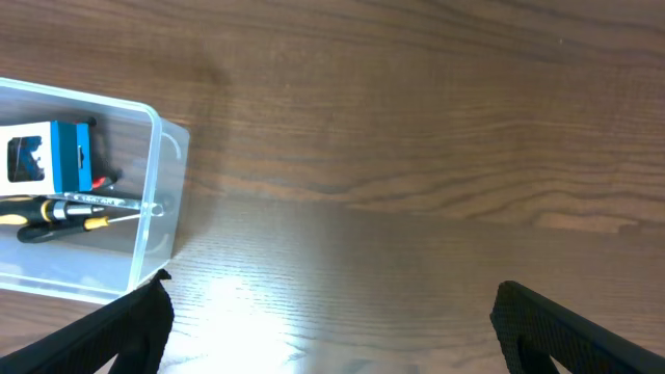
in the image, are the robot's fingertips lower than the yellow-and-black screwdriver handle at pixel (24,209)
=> yes
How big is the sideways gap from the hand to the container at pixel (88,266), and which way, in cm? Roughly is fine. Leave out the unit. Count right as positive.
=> -29
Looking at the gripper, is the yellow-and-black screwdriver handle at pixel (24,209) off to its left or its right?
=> left
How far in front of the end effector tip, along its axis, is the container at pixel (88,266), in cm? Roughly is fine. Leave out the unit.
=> 25
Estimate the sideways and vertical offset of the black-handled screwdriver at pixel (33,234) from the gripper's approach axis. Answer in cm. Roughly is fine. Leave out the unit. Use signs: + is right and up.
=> (-34, -13)
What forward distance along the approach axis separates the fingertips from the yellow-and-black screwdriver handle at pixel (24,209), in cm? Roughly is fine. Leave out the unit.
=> 25
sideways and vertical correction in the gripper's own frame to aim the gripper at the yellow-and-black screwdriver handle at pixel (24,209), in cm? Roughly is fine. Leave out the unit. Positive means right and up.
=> (-33, -10)
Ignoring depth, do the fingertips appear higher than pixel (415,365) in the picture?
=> yes
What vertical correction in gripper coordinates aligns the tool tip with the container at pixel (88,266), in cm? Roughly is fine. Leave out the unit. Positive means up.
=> -18
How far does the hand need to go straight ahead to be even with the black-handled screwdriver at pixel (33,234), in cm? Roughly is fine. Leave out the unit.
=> 25
